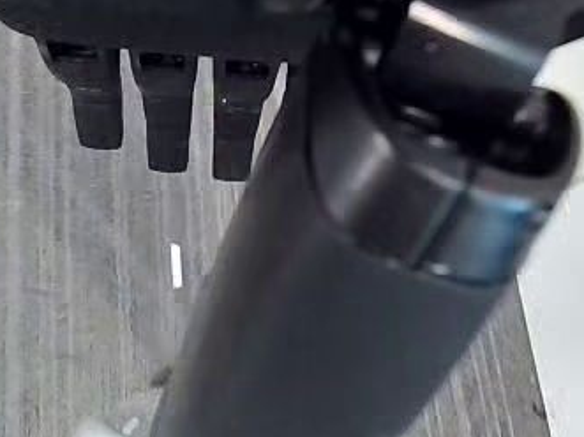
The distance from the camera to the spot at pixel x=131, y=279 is 0.569 m.
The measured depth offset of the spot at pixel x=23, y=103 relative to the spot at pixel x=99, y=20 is 0.503 m.
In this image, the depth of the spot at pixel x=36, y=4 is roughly 0.060 m.
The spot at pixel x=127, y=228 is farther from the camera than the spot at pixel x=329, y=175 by 0.522 m.
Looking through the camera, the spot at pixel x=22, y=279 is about 0.542 m away.
